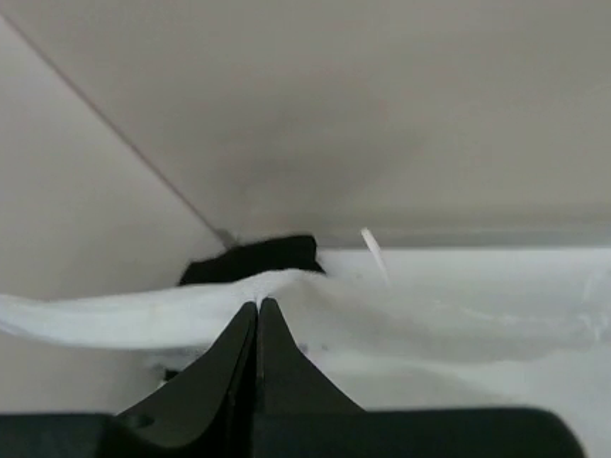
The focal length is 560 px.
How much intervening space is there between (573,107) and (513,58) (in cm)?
7.6

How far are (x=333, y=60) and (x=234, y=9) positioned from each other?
0.116 meters

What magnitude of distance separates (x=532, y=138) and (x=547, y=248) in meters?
0.179

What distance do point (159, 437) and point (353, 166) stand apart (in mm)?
701

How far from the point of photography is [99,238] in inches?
34.90

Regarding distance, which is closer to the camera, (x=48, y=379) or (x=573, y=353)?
(x=573, y=353)

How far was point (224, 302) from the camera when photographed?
0.287 metres

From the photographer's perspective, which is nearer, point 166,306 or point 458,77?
point 166,306

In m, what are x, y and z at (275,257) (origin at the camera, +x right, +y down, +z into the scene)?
(-0.046, 0.044, 0.854)

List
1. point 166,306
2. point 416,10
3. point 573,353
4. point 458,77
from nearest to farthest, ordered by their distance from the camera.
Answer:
1. point 166,306
2. point 416,10
3. point 458,77
4. point 573,353

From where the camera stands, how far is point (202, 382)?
90mm

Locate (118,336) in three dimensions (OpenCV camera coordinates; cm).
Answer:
(-11.3, 6.5, 32.9)

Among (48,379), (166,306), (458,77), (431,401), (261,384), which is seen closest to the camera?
(261,384)

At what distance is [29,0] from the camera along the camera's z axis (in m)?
0.697

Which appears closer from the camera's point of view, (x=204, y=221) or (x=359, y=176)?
(x=359, y=176)

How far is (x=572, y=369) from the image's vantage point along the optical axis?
1.939ft

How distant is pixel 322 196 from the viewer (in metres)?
0.816

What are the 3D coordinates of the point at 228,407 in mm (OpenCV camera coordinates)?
(-11, 26, 81)

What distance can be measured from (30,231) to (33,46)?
0.874 ft

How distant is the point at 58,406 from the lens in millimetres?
824

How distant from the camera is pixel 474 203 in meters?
0.700

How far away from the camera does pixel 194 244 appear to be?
1047 mm

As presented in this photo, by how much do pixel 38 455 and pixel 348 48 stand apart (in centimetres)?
57.4
